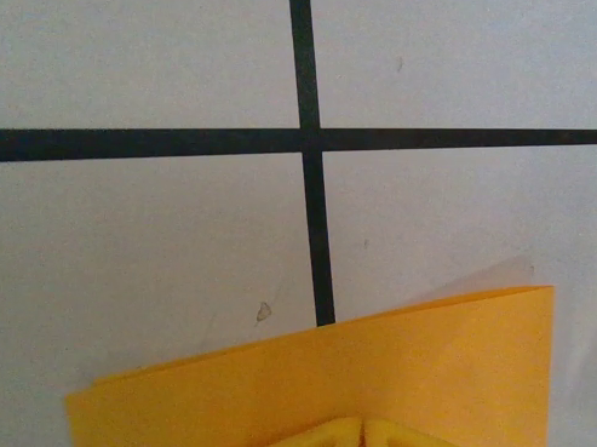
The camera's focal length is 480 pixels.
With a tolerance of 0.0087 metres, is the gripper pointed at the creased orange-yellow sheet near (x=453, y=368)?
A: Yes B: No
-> B: No
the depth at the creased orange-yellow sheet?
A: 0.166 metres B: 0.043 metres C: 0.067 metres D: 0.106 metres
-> D: 0.106 metres
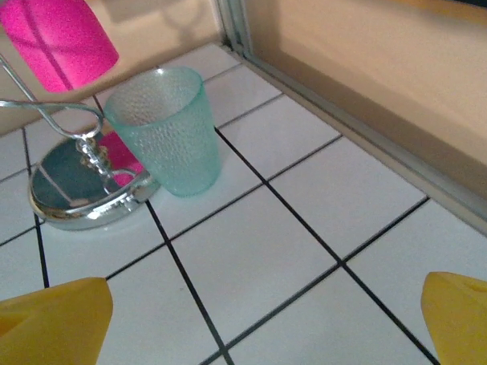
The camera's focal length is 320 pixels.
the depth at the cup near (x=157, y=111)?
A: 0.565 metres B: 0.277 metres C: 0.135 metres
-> B: 0.277 metres
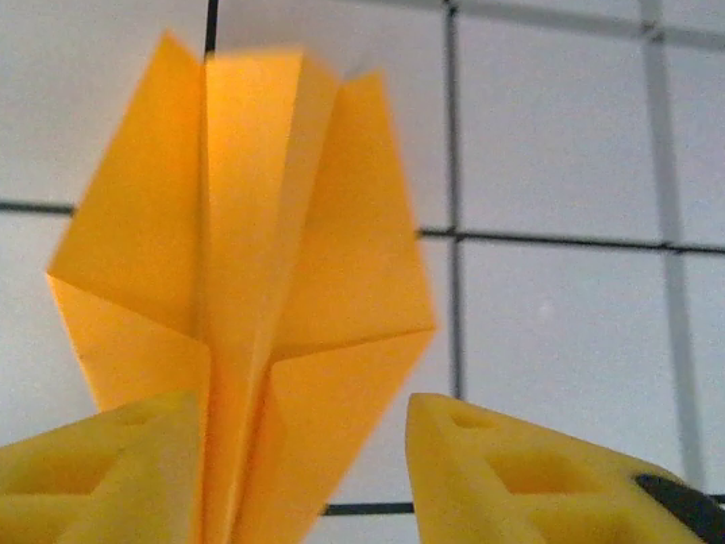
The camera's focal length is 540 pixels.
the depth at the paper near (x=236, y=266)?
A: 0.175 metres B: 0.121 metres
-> A: 0.175 metres
